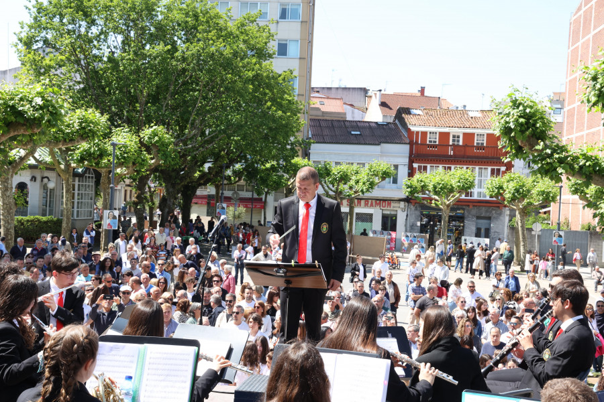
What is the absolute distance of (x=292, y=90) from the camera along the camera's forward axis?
33969 millimetres

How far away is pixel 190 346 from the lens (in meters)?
3.47

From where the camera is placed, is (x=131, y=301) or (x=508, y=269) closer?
(x=131, y=301)

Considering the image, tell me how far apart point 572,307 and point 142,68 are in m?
25.1

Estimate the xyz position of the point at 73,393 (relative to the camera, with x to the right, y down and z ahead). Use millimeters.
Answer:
(-1171, 989, 2928)

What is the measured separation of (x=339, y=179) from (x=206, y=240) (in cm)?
1035

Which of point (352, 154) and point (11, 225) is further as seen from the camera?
point (352, 154)

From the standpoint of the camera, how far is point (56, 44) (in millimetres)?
26359

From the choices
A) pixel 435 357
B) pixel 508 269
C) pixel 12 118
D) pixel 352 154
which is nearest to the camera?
pixel 435 357

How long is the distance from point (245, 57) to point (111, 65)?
21.6 ft

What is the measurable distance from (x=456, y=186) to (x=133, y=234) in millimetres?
23159

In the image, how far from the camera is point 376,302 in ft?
35.2

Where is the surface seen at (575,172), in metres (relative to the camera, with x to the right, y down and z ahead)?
(5.80, -0.60, 12.11)

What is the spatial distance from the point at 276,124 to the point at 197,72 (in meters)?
4.81

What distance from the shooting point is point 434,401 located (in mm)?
4254

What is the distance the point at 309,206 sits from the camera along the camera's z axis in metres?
5.70

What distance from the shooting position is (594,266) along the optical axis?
3238 cm

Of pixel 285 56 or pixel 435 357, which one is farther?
pixel 285 56

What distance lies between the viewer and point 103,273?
45.5 ft

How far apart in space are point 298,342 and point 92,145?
68.8 feet

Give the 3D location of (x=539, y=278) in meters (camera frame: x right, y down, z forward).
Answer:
(12.05, 3.93, 28.94)

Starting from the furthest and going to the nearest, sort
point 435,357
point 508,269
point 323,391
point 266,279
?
point 508,269
point 266,279
point 435,357
point 323,391

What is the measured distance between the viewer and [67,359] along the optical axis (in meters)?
2.92
